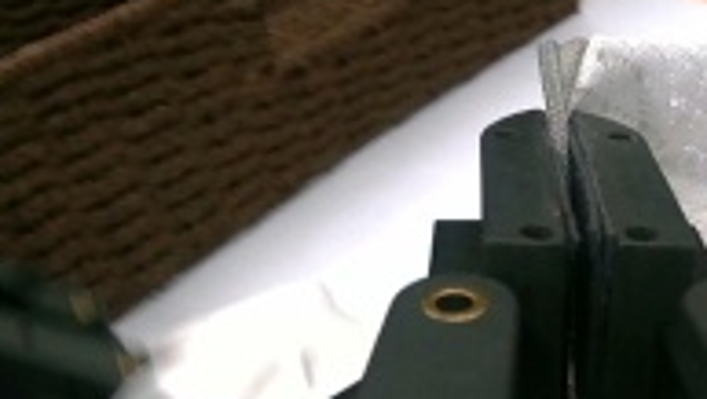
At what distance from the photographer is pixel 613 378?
7.7 centimetres

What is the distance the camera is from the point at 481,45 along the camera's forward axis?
44.7 cm

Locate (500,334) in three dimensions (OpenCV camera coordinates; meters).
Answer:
(0.013, 0.011, 0.067)

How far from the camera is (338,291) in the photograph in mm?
342

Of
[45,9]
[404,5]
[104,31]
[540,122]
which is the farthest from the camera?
[45,9]

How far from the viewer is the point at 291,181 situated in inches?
15.64

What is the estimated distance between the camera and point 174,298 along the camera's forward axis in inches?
14.41

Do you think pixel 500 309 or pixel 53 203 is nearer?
pixel 500 309

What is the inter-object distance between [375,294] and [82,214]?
0.121 metres

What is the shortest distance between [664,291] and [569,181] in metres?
0.026

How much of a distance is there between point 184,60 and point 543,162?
0.268 meters

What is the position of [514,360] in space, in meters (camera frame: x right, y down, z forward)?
(0.013, 0.013, 0.065)

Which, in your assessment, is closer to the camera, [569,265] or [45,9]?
[569,265]

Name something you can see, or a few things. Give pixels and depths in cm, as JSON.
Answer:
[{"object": "brown basket", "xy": [243, 1], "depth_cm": 34.7}]

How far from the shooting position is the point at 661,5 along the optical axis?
1.558 ft

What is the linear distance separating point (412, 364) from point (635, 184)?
3.7 centimetres

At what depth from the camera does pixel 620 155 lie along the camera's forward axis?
0.304 ft

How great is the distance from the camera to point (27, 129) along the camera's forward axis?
0.314m
